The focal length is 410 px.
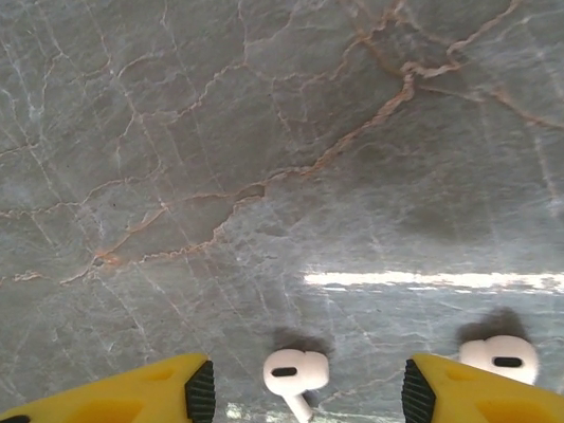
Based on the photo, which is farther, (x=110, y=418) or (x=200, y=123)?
(x=200, y=123)

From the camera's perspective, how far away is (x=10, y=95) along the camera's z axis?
5.74 inches

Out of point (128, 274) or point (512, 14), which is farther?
point (128, 274)

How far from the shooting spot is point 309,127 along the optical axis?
12.1 cm

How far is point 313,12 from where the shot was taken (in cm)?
11.0

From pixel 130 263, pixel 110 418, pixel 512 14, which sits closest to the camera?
pixel 110 418

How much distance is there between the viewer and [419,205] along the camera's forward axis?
119 mm

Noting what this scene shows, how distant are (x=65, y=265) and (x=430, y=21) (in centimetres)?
15.4

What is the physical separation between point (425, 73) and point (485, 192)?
3.7 centimetres

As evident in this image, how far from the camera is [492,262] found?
0.118 meters

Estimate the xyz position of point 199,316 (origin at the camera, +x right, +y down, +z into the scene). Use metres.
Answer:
(-0.031, 0.039, 0.155)

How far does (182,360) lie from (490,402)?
0.059 meters

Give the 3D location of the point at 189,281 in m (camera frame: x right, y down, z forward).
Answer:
(-0.033, 0.025, 0.151)

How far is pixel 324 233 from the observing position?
0.130 m

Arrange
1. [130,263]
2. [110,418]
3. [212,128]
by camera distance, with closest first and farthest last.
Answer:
[110,418] < [212,128] < [130,263]

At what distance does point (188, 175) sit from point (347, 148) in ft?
0.173

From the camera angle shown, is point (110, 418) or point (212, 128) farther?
point (212, 128)

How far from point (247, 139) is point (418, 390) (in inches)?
3.29

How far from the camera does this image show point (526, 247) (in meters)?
0.114

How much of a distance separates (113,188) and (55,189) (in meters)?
0.025

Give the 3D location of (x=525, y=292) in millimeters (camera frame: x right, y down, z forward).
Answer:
(73, 24, 118)

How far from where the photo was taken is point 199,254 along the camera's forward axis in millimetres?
146

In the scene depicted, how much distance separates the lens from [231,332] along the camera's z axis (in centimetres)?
15.4
